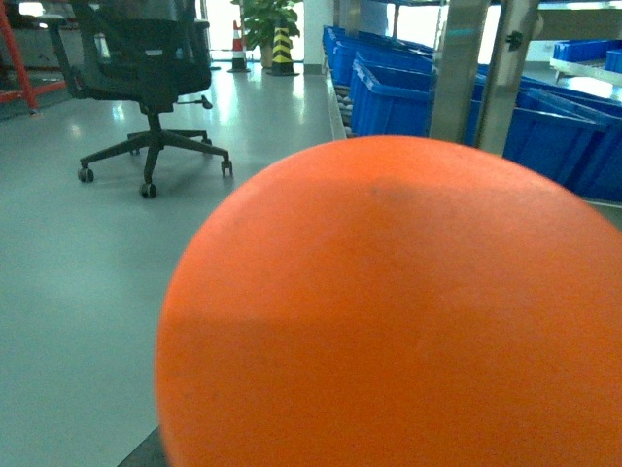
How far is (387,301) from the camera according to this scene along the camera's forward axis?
0.210 feet

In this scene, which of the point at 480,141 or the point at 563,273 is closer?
the point at 563,273

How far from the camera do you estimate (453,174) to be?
3.27 inches

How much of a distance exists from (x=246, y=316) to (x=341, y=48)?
1718mm

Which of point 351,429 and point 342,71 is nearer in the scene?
point 351,429

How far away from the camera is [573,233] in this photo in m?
0.073

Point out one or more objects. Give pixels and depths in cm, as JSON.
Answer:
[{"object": "capacitor", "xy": [389, 311], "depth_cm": 6.3}]

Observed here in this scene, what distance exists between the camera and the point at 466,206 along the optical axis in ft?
0.249

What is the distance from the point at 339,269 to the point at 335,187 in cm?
2.0

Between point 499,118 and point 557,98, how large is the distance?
46.6 cm

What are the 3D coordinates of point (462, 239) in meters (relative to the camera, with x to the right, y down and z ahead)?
(0.026, 0.000, 0.071)

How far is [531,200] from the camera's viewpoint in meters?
0.078

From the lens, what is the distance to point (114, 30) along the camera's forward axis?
1343mm

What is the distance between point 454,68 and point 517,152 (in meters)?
0.293

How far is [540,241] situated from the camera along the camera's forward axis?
71 millimetres

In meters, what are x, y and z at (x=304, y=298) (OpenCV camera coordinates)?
(-0.002, 0.009, 0.065)

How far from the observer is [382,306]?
2.51 inches
